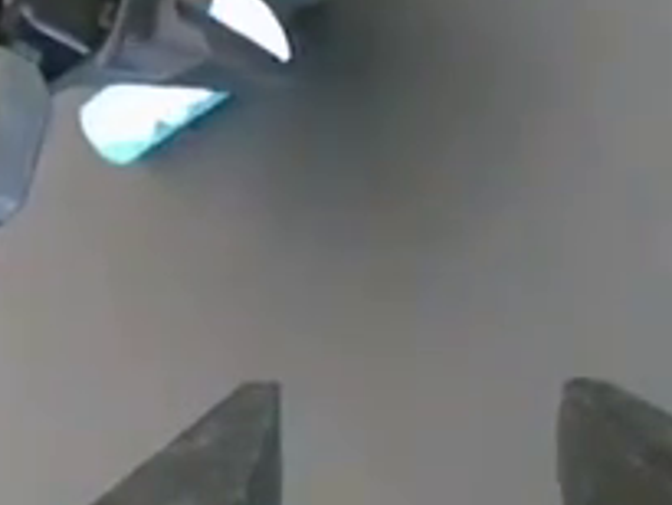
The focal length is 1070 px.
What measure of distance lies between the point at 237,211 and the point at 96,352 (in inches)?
2.54

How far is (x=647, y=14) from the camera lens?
10.36 inches

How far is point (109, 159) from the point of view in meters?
0.33

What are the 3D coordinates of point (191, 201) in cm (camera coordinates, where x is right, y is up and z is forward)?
(-4.4, 1.5, 31.8)

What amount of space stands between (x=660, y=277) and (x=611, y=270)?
1.2 centimetres

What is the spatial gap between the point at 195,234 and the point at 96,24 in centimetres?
9.7

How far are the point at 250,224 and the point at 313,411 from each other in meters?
0.06

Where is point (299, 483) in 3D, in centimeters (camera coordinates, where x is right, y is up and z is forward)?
(-1.0, -6.3, 29.0)

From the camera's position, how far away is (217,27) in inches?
10.69

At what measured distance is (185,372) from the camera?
12.24 inches

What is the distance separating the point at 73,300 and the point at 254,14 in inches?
4.37

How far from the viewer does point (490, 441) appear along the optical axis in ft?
0.88

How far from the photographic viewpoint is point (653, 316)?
253 mm

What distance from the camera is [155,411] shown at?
12.36 inches

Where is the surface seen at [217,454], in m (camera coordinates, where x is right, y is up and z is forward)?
(-0.009, -0.016, 0.085)

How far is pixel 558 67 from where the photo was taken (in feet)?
0.89

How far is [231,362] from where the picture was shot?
30.5cm
